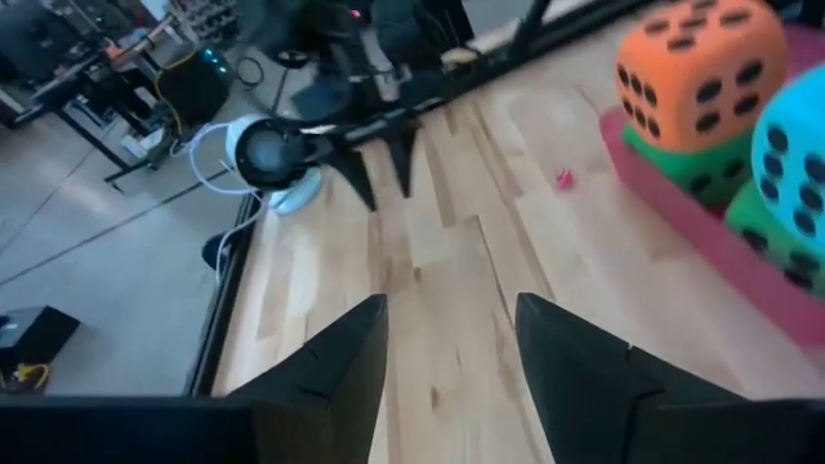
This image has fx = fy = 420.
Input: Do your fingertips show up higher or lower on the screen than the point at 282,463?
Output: Higher
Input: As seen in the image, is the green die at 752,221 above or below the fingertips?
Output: Above
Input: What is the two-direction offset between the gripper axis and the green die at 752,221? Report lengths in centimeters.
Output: Right by 21.2 cm, down by 2.9 cm
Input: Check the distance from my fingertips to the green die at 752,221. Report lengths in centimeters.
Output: 27.0 cm
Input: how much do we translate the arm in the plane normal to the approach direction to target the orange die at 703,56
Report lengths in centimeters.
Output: Right by 17.3 cm, up by 7.3 cm
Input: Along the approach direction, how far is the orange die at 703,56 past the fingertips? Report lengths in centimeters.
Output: 19.2 cm
